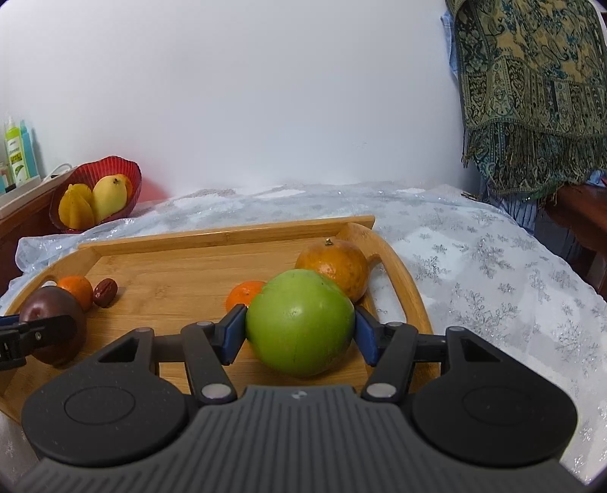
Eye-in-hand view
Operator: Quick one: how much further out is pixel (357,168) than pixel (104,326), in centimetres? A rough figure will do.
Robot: Pixel (357,168) is 40 cm farther back.
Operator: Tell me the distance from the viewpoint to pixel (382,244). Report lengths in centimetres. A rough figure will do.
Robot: Approximately 22 cm.
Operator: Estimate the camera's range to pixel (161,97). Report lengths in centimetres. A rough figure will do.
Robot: 51 cm, roughly.
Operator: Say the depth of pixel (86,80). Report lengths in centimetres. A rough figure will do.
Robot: Close to 46 cm.
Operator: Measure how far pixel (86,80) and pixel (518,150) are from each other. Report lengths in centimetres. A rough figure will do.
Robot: Looks like 98 cm.
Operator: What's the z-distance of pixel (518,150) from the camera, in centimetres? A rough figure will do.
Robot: Roughly 41 cm.
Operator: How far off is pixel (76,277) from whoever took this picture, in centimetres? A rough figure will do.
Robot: It's 21 cm away.
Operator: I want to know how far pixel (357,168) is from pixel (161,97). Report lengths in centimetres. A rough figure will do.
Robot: It's about 47 cm.
